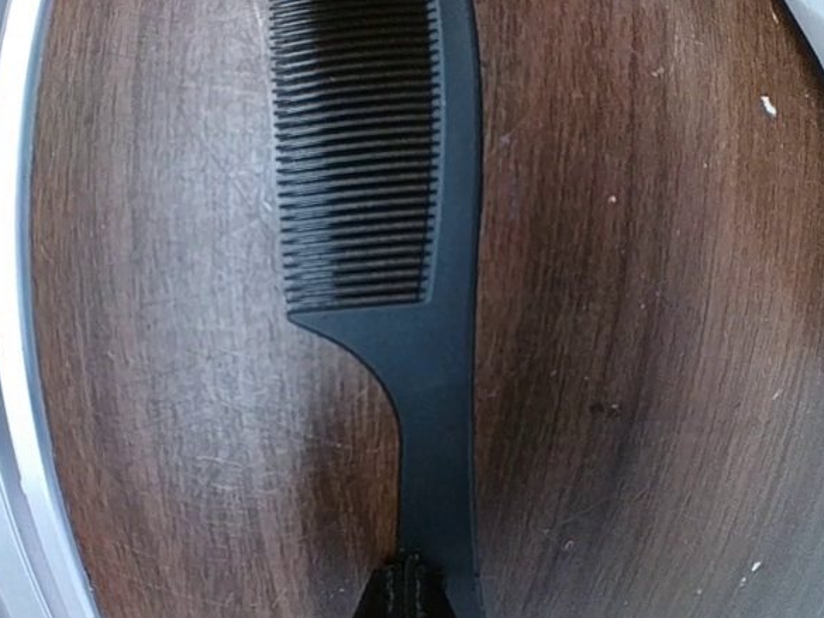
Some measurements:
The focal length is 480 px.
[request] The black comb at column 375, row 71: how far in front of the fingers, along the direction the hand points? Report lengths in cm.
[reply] Approximately 1.9 centimetres.
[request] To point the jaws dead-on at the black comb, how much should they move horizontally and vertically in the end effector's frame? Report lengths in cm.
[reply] Jog 0.5 centimetres to the left and 9.7 centimetres up.
